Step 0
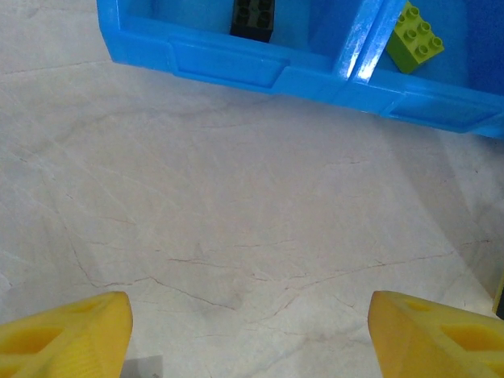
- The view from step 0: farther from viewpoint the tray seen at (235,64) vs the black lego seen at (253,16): black lego
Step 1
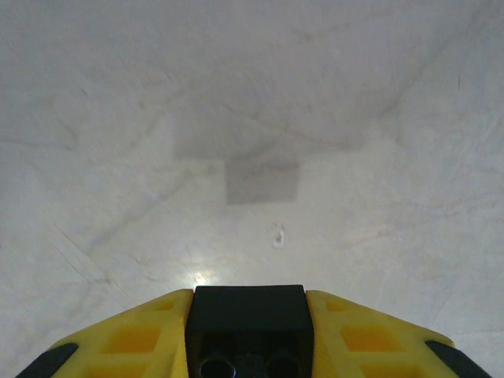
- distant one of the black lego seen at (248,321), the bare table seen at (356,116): bare table
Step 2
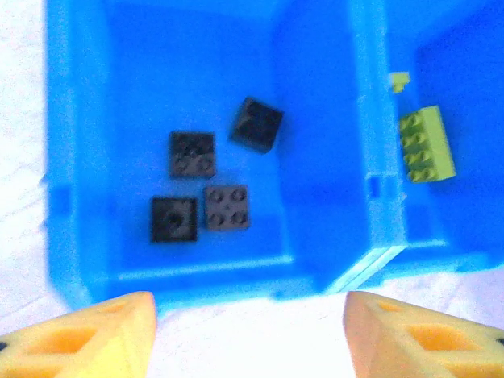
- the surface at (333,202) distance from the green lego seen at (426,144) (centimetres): 14.2
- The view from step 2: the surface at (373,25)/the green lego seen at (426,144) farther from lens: green lego seen at (426,144)
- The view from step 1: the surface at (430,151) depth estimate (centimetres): 14.9
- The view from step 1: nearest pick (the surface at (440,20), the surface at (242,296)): surface at (242,296)
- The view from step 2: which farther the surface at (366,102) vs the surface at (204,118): surface at (204,118)
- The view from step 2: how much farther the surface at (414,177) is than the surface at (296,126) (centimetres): 6.0
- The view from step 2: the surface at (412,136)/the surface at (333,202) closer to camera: surface at (333,202)
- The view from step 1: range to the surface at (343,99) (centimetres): 14.1
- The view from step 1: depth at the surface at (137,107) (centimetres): 13.7
